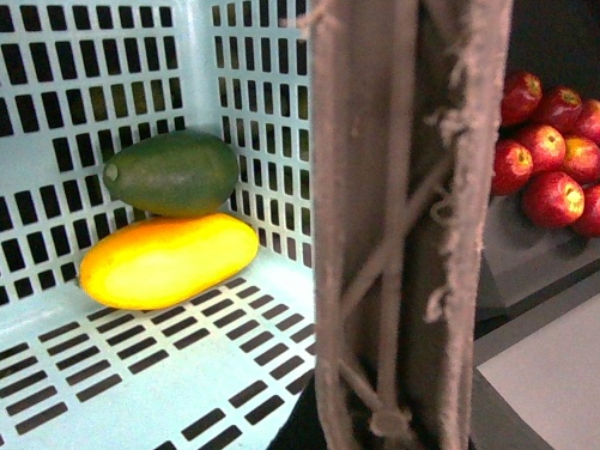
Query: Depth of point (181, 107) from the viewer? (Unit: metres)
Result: 0.348 metres
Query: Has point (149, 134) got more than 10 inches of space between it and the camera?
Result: Yep
